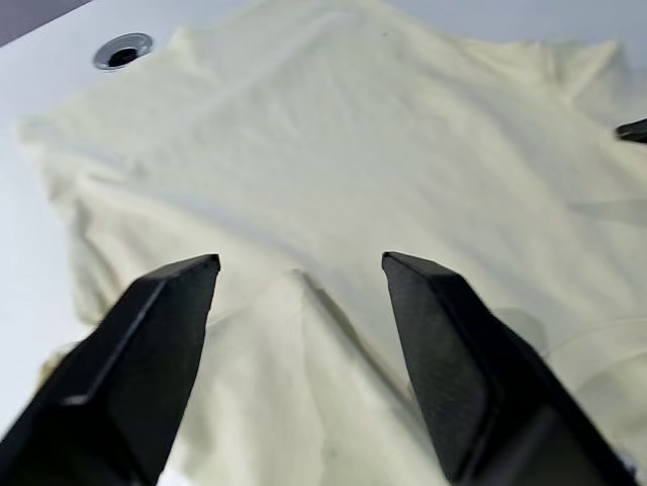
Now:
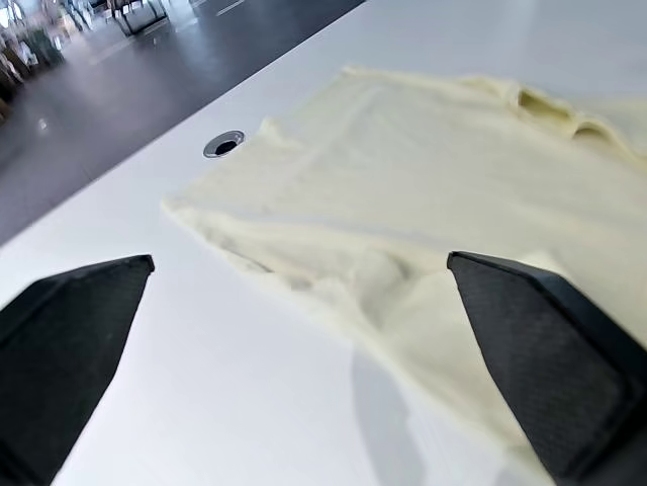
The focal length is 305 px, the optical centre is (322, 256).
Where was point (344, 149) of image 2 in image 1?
[264, 98]
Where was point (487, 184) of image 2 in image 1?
[414, 202]
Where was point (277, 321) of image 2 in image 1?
hidden
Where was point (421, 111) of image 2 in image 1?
[373, 66]
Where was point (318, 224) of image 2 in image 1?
[196, 208]
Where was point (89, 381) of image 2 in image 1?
on the gripper
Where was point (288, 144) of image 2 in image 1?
[200, 71]
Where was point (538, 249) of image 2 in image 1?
hidden
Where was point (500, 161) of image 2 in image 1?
[441, 170]
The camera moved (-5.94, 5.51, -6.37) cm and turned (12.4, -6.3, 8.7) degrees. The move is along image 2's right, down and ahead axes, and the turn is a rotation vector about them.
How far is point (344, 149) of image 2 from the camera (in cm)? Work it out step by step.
Same point in image 1: (264, 98)
Lens distortion: small
Corrected for the turn = (264, 98) rotated by (-12.4, 6.3, -8.7) degrees = (285, 183)
Parallax in x = 285 - 344 = -59 px
Pixels from centre = 285 - 322 = -37 px
Depth = (focal length * move right - pixels from centre * move ahead) / parallax = (305 * (-5.94) - (-37) * (-6.37)) / (-59) = (-1811.7 - 235.69) / (-59) = -2047.39 / (-59) = 34.7 cm
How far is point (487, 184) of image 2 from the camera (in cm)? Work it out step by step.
Same point in image 1: (414, 202)
Lens distortion: small
Corrected for the turn = (414, 202) rotated by (-12.4, 6.3, -8.7) degrees = (445, 252)
Parallax in y = 252 - 184 = 68 px
Pixels from centre = 252 - 256 = -4 px
Depth = (focal length * move down - pixels from centre * move ahead) / parallax = (305 * 5.51 - (-4) * (-6.37)) / 68 = (1680.55 - 25.48) / 68 = 1655.07 / 68 = 24.3 cm
